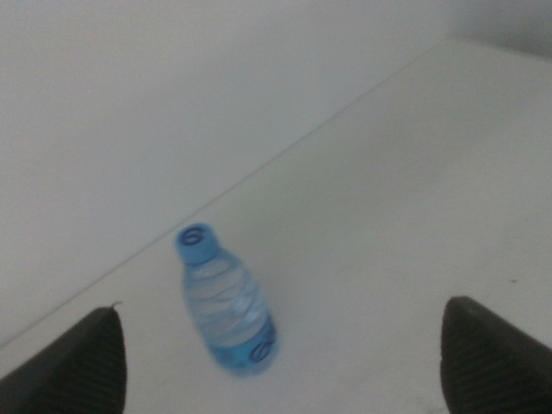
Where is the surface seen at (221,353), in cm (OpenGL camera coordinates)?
(-4.7, -12.6, -44.6)

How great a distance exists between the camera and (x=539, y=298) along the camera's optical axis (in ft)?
1.558

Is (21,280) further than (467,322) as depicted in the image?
Yes

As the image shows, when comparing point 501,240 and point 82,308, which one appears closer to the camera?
point 501,240

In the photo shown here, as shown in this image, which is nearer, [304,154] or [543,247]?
[543,247]

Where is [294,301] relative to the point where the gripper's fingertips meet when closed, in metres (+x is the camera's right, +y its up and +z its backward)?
(0.017, -0.069, -0.419)

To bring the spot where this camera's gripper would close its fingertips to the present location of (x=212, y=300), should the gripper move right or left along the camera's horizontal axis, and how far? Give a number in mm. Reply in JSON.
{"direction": "left", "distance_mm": 52}

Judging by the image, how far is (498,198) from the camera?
22.67 inches

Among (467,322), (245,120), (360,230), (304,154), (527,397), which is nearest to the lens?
(527,397)

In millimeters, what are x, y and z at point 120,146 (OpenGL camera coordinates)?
(-168, 65, -561)

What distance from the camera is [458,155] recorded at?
2.114 ft

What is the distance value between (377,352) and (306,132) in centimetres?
35.9

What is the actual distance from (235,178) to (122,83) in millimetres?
210

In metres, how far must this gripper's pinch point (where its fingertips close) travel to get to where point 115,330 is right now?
0.038

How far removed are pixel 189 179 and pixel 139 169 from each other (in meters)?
0.071

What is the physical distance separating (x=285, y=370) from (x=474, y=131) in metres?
0.396

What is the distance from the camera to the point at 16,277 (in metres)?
0.556

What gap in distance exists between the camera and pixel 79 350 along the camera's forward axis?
0.305ft

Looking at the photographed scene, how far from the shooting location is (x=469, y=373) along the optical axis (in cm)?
10.4

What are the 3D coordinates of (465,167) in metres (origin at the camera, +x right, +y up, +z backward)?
(0.226, 0.047, -0.625)

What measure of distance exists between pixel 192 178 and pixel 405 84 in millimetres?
366

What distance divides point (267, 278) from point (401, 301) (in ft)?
0.482

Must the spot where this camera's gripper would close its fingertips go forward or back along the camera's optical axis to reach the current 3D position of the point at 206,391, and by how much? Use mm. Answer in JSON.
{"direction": "forward", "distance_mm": 366}

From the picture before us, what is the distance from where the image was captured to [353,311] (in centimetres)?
51.2

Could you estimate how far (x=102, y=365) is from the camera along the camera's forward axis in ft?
0.337

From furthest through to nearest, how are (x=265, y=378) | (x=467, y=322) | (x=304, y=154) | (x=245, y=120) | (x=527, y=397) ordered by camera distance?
(x=304, y=154)
(x=245, y=120)
(x=265, y=378)
(x=467, y=322)
(x=527, y=397)

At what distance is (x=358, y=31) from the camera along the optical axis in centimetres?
71.3
